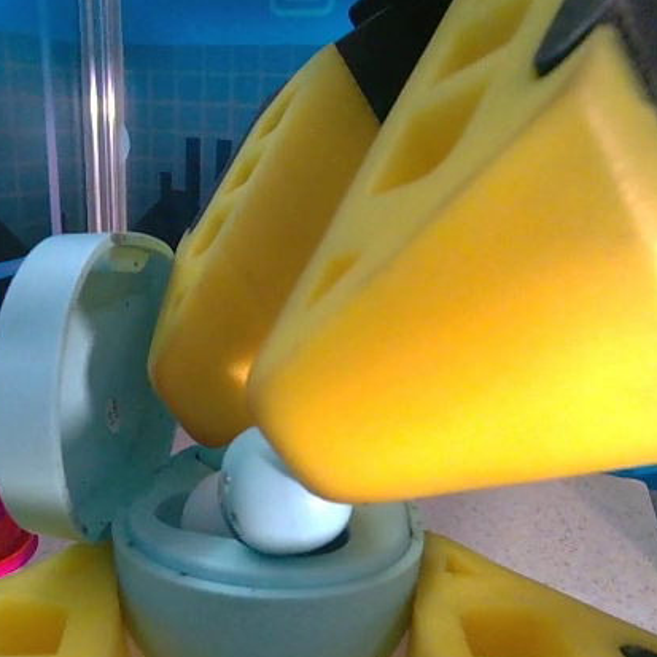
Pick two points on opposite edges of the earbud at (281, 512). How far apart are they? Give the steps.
Real size ≈ 1.3 cm
Edges: (223, 464), (322, 546)
Apparent size = √((322 - 223)² + (546 - 464)²) = 129 px
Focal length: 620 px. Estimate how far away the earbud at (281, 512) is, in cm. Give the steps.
Depth = focal length × real size / apparent size = 620 × 1.3 / 129 = 6.2 cm
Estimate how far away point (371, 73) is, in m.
0.099
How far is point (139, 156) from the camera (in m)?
0.809
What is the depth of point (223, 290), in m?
0.087
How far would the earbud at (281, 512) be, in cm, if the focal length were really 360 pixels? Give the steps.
Depth = focal length × real size / apparent size = 360 × 1.3 / 129 = 3.6 cm
